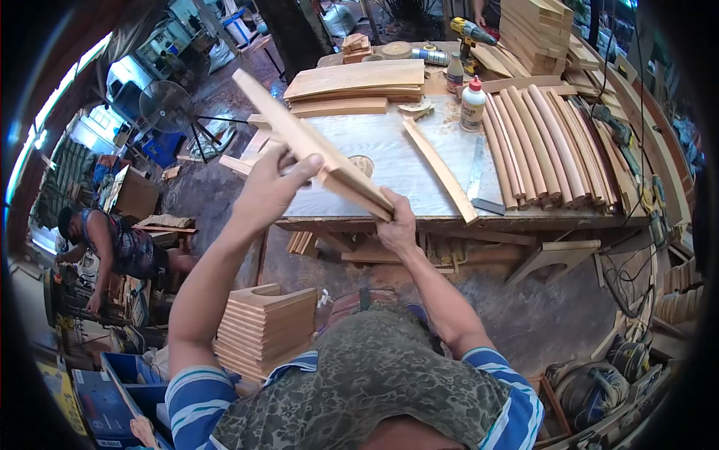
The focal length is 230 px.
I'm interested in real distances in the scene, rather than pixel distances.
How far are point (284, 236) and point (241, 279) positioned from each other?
2.076ft

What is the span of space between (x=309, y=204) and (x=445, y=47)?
0.997m

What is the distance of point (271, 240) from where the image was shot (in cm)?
170.8

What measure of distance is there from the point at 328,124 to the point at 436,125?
390mm

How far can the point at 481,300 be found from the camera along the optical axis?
1213 millimetres

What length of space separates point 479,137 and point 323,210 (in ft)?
1.792

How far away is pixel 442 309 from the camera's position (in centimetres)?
39.8

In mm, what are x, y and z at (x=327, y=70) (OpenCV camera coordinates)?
(-127, -599, 775)

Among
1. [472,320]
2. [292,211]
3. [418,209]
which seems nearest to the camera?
[472,320]

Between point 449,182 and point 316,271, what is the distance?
48.82 inches

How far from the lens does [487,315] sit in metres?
1.172

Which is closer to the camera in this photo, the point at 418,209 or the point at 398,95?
the point at 418,209

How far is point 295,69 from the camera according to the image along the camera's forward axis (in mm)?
2259

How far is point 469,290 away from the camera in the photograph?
1.254 m

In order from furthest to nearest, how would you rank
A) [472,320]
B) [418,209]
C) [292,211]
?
[292,211], [418,209], [472,320]

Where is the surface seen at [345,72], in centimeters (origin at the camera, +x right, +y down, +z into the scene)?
(-5.1, -55.1, 73.5)

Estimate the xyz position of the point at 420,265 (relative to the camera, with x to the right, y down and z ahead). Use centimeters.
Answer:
(12.2, 9.0, 44.9)

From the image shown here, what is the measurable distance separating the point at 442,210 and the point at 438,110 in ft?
1.254

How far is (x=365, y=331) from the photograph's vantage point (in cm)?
36.9

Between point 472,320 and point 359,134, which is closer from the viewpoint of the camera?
point 472,320

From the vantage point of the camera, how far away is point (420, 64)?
0.675 metres

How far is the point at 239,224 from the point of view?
23.7 cm
